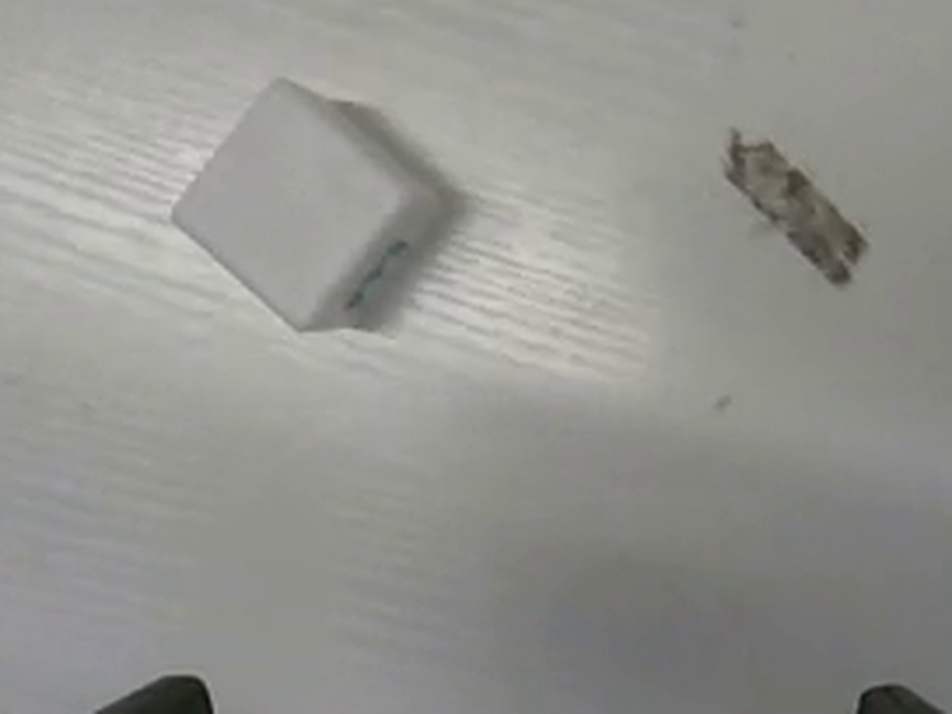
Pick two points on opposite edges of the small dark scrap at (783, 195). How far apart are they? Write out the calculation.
True span ~ 3.1 cm
Edge pixels: (728, 140), (852, 264)
Apparent span = sqrt((852 - 728)**2 + (264 - 140)**2) = 175 px
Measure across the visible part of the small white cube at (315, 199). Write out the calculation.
True span ~ 3.2 cm
Edge pixels: (245, 282), (373, 133)
Apparent span = sqrt((373 - 245)**2 + (282 - 133)**2) = 196 px
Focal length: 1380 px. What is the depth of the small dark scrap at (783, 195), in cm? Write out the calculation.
Depth = focal length * true span / apparent span = 1380 * 3.1 / 175 = 24.4 cm
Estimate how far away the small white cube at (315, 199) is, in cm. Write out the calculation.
Depth = focal length * true span / apparent span = 1380 * 3.2 / 196 = 22.5 cm
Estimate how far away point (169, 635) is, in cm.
26.5
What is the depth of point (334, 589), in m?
0.261
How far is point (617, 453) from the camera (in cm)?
25.2
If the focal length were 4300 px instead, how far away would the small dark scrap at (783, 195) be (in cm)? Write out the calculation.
Depth = focal length * true span / apparent span = 4300 * 3.1 / 175 = 76.2 cm
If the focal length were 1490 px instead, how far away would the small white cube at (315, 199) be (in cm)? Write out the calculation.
Depth = focal length * true span / apparent span = 1490 * 3.2 / 196 = 24.3 cm
